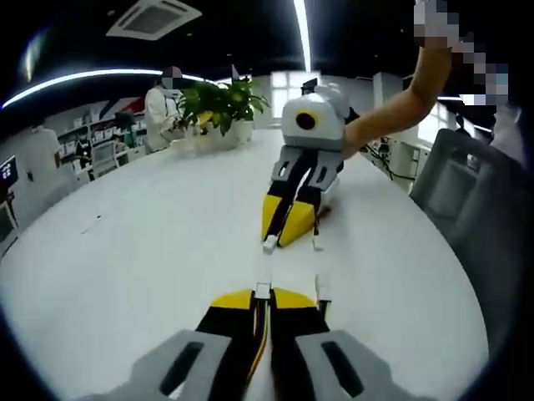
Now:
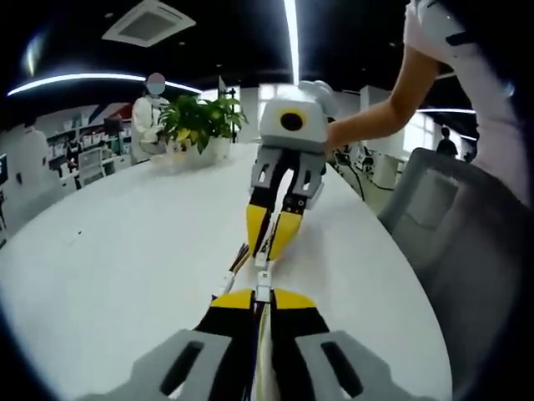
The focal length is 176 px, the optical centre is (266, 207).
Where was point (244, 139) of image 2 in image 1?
[262, 127]
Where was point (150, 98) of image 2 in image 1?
[162, 89]
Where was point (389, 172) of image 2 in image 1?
[405, 160]
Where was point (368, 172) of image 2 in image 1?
[384, 159]
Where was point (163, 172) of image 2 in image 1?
[184, 157]
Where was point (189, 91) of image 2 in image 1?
[200, 82]
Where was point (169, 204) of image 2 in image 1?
[197, 184]
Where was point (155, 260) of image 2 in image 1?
[190, 239]
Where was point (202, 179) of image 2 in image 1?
[227, 161]
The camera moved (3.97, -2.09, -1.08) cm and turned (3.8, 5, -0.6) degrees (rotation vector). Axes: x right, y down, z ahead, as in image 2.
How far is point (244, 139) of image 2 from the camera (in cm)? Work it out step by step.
Match in image 1: (262, 127)
Lens distortion: too large to triangulate
Depth by eye ≈ 565.2 cm
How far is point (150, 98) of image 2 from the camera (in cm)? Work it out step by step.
Match in image 1: (162, 89)
Lens distortion: too large to triangulate
Depth by eye ≈ 111.8 cm
